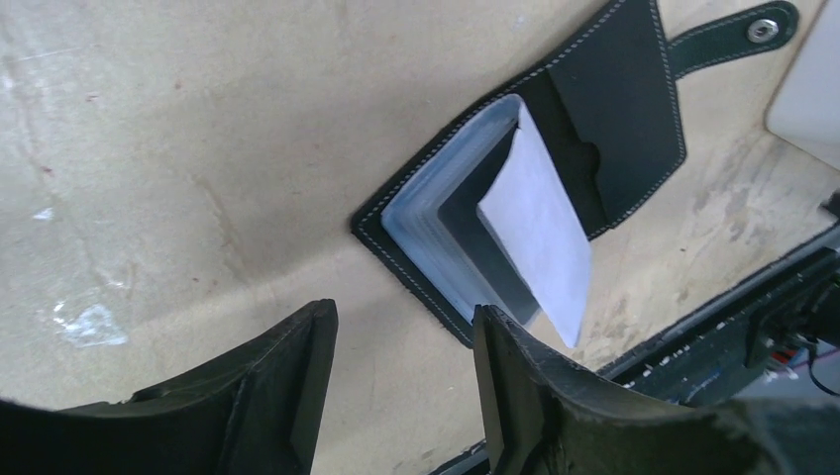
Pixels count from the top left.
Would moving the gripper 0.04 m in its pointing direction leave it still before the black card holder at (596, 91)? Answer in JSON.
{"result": true}
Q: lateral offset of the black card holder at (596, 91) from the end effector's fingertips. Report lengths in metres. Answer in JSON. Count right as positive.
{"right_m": 0.079}
